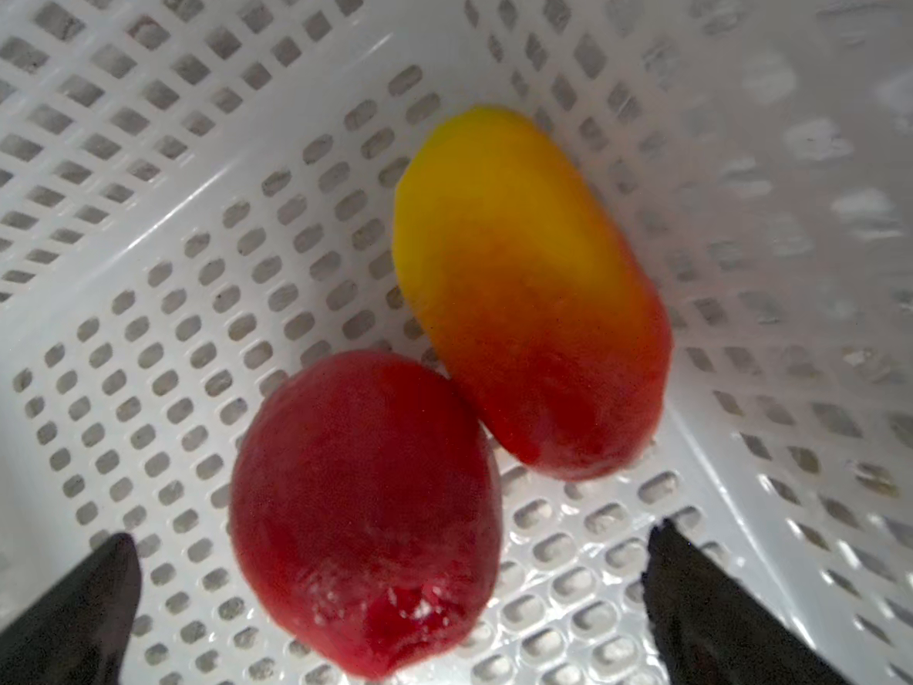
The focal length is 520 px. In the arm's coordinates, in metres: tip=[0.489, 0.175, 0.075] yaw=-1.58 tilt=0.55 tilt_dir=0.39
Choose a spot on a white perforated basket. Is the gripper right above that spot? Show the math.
White perforated basket: pixel (79, 62)
Going straight down, the gripper lands at: (389, 560)
Error right in the picture ≈ -0.070 m
Error up in the picture ≈ 0.092 m
Picture right, in the arm's axes = (cos(yaw), sin(yaw)) = (cos(-1.58), sin(-1.58)) = (-0.009, -1.000)
Picture up, in the arm's axes = (-sin(yaw), cos(yaw)) = (1.000, -0.009)
Move = error right × picture right + error up × picture up = -0.070 × (-0.009, -1.000) + 0.092 × (1.000, -0.009) = (0.093, 0.069) m
Target = tip + move = (0.489, 0.175) + (0.093, 0.069) = (0.582, 0.244) m
Length of the move = √(0.093² + 0.069²) = 0.116 m
Lined up (within 0.02 m)? 0.116 ≥ 0.02, so no
